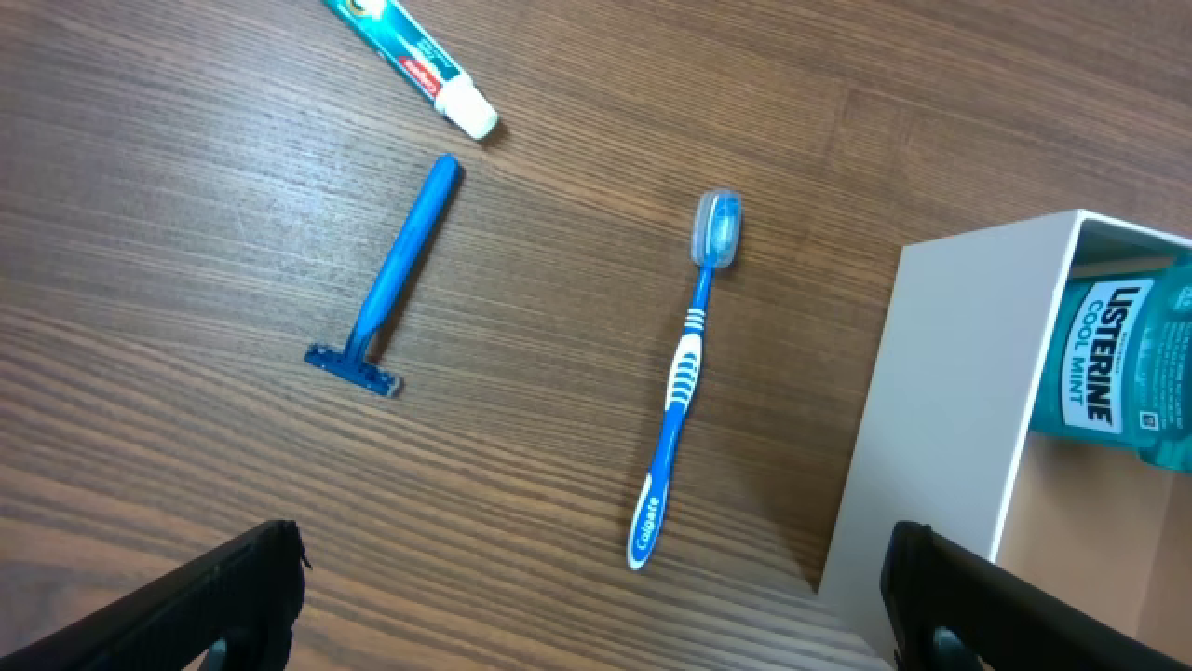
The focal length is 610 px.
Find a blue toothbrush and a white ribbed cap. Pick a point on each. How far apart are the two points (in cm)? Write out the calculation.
Blue toothbrush: at (717, 215), depth ≈ 27.7 cm
White ribbed cap: at (460, 103), depth ≈ 26.8 cm
Gap in the image plane ≈ 12.5 cm
Depth gap = 27.7 − 26.8 = 0.9 cm
Distance = √(gap in the image plane² + depth gap²) = √(12.5² + 0.9²) = 12.5 cm
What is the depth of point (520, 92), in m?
0.290
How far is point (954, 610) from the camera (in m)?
0.077
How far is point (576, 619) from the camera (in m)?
0.294
